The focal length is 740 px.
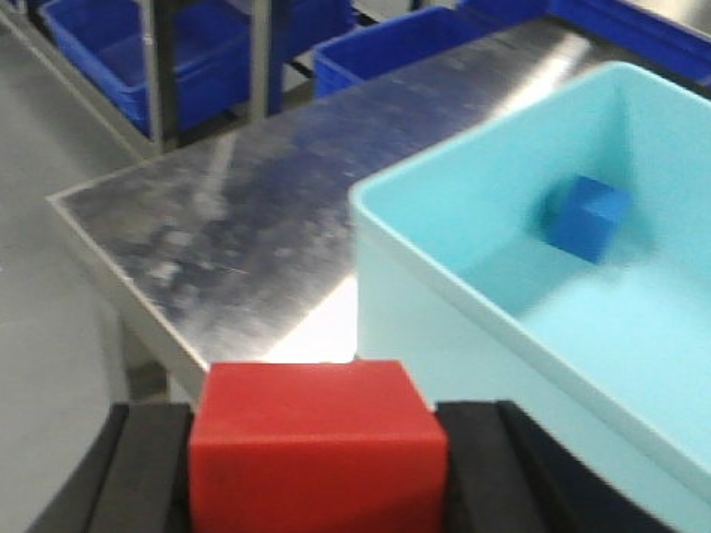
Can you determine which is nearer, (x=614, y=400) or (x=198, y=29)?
(x=614, y=400)

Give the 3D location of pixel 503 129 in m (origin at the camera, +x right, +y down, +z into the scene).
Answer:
(0.082, -0.076, 0.418)

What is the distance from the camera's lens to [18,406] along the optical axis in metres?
1.240

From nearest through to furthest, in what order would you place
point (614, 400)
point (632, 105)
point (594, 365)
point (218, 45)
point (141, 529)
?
point (141, 529)
point (614, 400)
point (594, 365)
point (632, 105)
point (218, 45)

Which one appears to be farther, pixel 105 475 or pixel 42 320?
pixel 42 320

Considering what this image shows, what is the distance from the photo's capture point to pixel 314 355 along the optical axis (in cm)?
39.5

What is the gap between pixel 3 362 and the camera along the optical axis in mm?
1298

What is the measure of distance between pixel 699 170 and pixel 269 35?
78.8cm

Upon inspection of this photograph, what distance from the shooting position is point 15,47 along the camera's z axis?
2.039 metres

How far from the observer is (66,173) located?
5.546ft

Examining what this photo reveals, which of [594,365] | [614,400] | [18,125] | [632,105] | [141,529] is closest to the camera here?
[141,529]

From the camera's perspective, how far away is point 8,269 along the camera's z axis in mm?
1458

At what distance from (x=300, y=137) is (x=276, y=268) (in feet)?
0.460

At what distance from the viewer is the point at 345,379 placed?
0.120 m

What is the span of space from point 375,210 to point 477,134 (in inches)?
3.06

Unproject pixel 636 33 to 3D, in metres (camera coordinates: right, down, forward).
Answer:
(0.530, -0.441, 1.442)

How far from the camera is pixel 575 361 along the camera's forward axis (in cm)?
40.4

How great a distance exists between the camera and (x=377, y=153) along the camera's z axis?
0.539 m

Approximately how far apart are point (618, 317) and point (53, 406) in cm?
107.5

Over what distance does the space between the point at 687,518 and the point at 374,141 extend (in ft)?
1.133

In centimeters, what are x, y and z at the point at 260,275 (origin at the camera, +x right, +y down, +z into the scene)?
(-5.6, 0.5, 43.6)

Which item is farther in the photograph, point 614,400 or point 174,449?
point 614,400

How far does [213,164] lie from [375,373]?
41.1 cm
